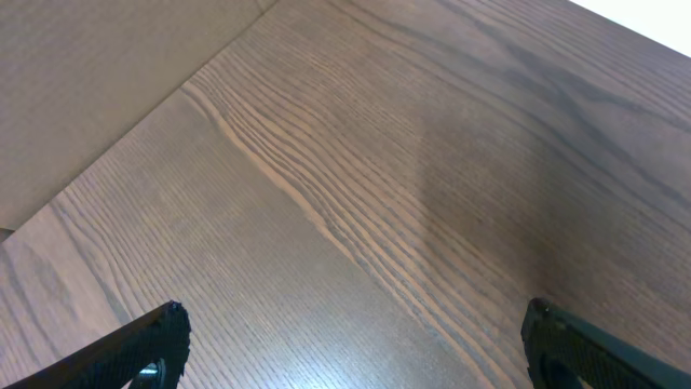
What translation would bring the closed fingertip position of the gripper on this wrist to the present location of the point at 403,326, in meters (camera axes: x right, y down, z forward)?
(0.046, 0.073, 0.189)

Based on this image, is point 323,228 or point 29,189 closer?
point 323,228

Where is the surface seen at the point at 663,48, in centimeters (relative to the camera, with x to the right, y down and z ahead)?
(29.9, -13.9, 32.9)

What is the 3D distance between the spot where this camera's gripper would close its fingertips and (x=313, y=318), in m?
0.217

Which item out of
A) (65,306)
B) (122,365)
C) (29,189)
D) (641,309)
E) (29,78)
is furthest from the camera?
(29,189)

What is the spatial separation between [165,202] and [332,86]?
21.2 cm

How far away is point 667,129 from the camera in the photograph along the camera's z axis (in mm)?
304

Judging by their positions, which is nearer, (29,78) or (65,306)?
(29,78)

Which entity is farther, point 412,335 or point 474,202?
point 474,202

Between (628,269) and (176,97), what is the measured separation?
18.71 inches

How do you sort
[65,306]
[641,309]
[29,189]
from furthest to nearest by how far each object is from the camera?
[29,189]
[65,306]
[641,309]

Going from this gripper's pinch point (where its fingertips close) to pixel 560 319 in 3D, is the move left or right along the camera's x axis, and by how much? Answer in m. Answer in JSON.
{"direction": "right", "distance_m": 0.048}

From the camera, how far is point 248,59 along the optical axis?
40.9 cm

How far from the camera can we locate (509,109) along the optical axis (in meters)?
0.334

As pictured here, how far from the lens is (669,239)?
0.275 metres

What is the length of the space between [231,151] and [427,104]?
20.8 cm

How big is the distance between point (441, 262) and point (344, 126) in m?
0.162

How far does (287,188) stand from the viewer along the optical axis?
1.129 feet

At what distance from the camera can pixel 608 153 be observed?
30.5cm

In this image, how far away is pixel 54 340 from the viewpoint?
330 millimetres

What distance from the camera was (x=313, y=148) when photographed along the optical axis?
354 mm

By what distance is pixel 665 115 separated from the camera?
1.010ft

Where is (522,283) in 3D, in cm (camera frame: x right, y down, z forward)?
(14.0, 7.1, 28.1)

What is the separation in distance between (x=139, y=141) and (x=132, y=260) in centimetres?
13.8

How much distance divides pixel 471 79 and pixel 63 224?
0.457m

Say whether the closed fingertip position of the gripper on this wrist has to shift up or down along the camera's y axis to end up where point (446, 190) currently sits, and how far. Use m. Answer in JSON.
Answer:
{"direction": "up", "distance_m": 0.038}

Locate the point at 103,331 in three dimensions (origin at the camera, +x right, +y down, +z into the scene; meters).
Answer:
(-0.230, 0.128, 0.326)
